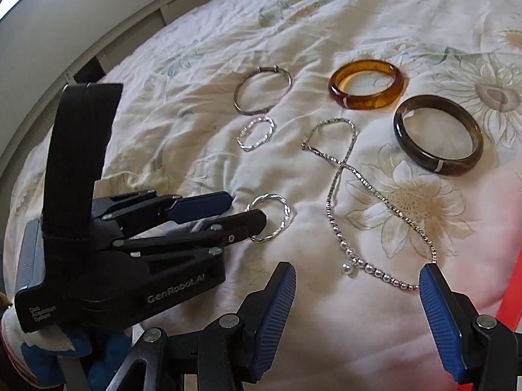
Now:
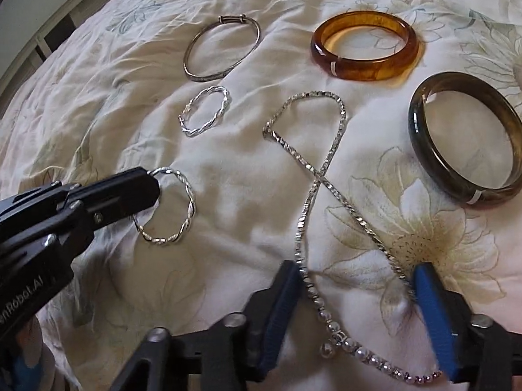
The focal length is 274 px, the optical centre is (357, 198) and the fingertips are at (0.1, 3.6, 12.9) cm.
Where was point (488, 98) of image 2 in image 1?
[451, 109]
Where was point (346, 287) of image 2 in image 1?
[358, 227]
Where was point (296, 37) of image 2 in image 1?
[317, 82]
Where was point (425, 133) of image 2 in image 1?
[404, 133]
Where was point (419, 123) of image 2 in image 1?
[400, 128]
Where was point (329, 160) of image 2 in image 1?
[348, 156]
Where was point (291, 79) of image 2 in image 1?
[317, 111]
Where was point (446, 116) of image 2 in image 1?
[420, 123]
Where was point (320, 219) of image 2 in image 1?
[343, 187]
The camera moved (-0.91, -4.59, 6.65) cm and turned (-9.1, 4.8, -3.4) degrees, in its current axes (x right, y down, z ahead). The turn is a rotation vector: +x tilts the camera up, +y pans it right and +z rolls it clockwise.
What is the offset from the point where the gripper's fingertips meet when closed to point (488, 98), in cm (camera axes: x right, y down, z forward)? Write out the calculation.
In image 1: (451, 109)
Lens distortion: too large to triangulate
Depth ≈ 13.9 cm
Right of the camera ≈ 7.6 cm
Down from the camera ≈ -5.8 cm
Offset = (right, down, depth) - fingertips = (7.6, -5.8, 13.9) - (0.1, 3.6, 12.9) = (7.5, -9.4, 1.0) cm
Would the fingertips close on that exact spot? no
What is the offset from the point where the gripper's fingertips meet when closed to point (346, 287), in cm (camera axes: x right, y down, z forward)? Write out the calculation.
In image 1: (358, 227)
Lens distortion: small
Without the rotation = (358, 227) rotated by (9.1, -4.8, 3.4) degrees = (335, 183)
Shift in y = 183 - 287 = -104 px
Pixels from centre = 183 - 198 = -15 px
Depth = (focal length × move down - pixels from centre × move ahead) / shift = (274 × (-4.59) - (-15) × 6.65) / (-104) = (-1257.66 - (-99.75)) / (-104) = -1157.91 / (-104) = 11.1 cm
Right of the camera ≈ -0.5 cm
Down from the camera ≈ 3.8 cm
Offset = (right, down, depth) - fingertips = (-0.5, 3.8, 11.1) - (0.1, 3.6, 12.9) = (-0.6, 0.2, -1.8) cm
Would the fingertips close on that exact spot? yes
